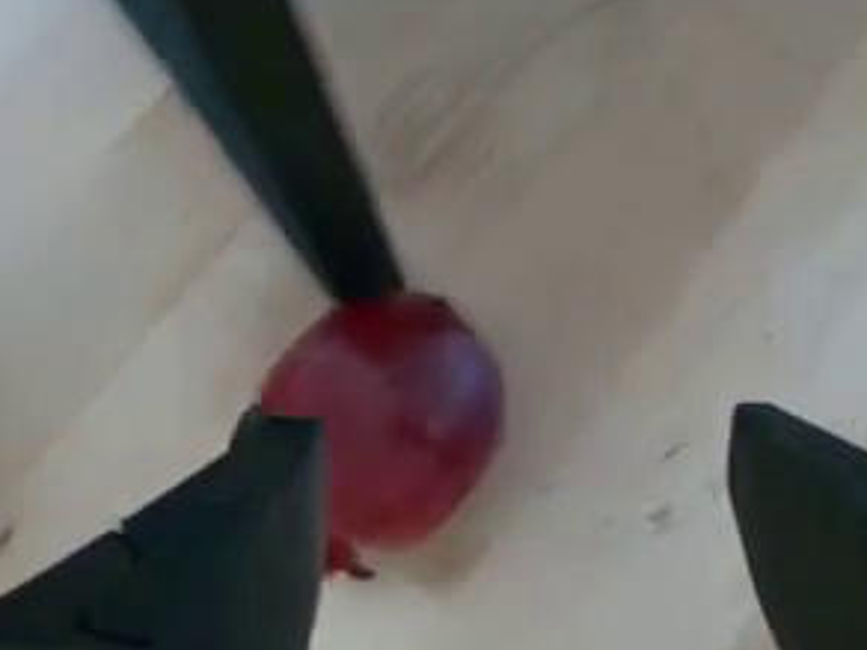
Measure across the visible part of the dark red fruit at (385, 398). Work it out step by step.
Physical span ≈ 4.3 cm
Opposite edges: (348, 306), (438, 526)
Apparent span = √((438 − 348)² + (526 − 306)²) = 238 px
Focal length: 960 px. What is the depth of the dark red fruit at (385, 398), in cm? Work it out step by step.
Distance = focal length × physical span / apparent span = 960 × 4.3 / 238 = 17.3 cm
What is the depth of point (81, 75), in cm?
26.7
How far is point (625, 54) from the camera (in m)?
0.242
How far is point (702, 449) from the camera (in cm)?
19.7
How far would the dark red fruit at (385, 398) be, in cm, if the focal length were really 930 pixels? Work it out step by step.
Distance = focal length × physical span / apparent span = 930 × 4.3 / 238 = 16.8 cm
